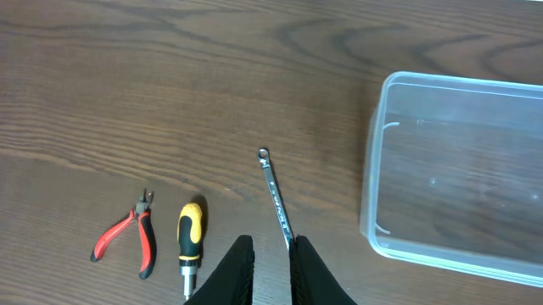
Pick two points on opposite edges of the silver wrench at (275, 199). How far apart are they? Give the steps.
Real size ≈ 12.9 cm
Opposite edges: (261, 148), (289, 244)
Size in the image = √((289 − 261)² + (244 − 148)²) = 100 px
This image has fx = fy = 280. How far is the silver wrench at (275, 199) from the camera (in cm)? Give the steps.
Distance = focal length × real size / size in the image = 280 × 12.9 / 100 = 36.1 cm
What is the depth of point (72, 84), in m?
0.426
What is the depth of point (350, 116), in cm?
37.9
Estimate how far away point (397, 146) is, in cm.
36.3
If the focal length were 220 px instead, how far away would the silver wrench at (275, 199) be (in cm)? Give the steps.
Distance = focal length × real size / size in the image = 220 × 12.9 / 100 = 28.4 cm
